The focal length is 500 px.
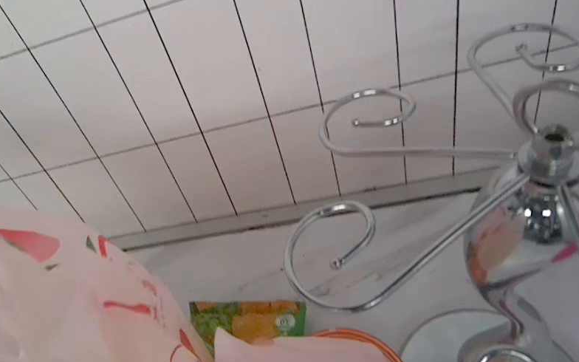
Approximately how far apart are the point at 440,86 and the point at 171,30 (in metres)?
0.280

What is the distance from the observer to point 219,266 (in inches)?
24.10

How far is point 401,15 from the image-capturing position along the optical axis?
19.17 inches

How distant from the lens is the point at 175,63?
0.494 metres

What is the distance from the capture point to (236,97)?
0.534m

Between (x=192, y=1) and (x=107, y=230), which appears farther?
(x=107, y=230)

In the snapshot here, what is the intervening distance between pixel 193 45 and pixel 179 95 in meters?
0.063

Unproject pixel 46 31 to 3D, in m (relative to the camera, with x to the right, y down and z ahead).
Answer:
(-0.242, -0.139, 0.448)

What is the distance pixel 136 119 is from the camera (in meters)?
0.542

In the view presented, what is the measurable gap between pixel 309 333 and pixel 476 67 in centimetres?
29.8

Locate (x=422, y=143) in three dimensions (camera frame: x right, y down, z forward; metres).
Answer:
(0.140, -0.041, 0.611)

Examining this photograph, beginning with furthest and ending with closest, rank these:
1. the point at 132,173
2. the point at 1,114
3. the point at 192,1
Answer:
1. the point at 132,173
2. the point at 1,114
3. the point at 192,1

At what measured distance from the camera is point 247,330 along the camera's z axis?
53.2 centimetres

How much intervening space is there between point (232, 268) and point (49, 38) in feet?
1.068

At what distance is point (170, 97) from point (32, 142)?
186 millimetres

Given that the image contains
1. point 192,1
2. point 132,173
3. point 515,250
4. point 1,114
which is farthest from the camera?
point 132,173

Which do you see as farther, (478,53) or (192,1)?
(478,53)

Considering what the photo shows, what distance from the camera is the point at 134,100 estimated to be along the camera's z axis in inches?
20.52

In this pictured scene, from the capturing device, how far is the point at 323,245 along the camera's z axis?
605 millimetres

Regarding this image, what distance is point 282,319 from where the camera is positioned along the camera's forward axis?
1.747 feet

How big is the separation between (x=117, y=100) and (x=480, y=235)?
1.236 feet

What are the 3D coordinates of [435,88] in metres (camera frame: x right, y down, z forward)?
(0.141, -0.091, 0.553)

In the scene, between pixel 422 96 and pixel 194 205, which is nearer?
pixel 422 96
